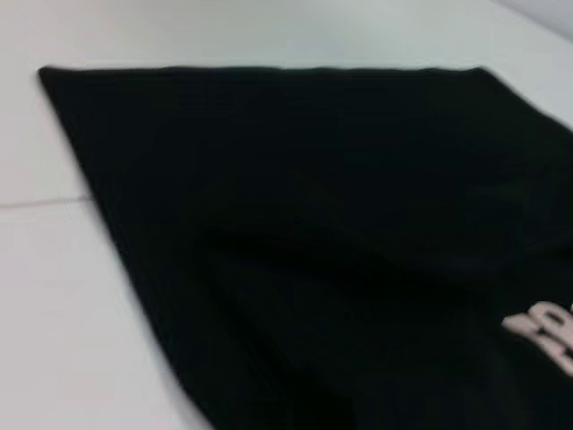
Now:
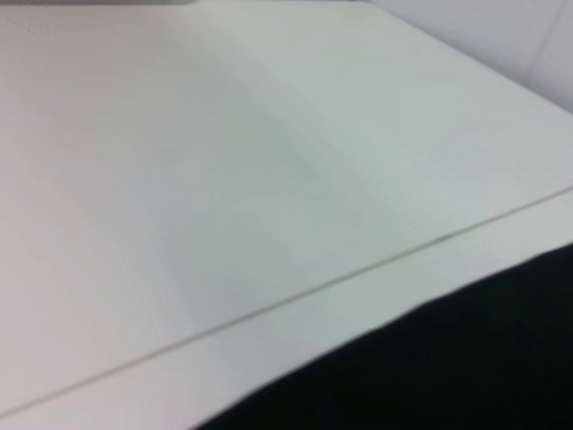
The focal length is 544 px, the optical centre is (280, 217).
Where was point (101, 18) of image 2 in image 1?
out of view
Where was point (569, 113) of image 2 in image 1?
out of view
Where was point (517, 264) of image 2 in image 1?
out of view
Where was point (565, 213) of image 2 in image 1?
out of view
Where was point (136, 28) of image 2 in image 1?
out of view
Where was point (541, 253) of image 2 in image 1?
out of view
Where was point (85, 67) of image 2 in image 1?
out of view
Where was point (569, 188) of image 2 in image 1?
out of view
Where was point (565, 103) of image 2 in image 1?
out of view
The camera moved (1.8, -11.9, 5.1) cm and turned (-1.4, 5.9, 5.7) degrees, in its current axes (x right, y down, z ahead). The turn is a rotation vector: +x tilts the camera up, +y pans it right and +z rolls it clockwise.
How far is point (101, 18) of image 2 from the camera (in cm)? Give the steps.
Same point in image 1: out of view, so can't triangulate
Depth by eye ≈ 70.3 cm
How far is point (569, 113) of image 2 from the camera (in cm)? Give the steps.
Same point in image 1: out of view, so can't triangulate
Depth by eye ≈ 81.9 cm
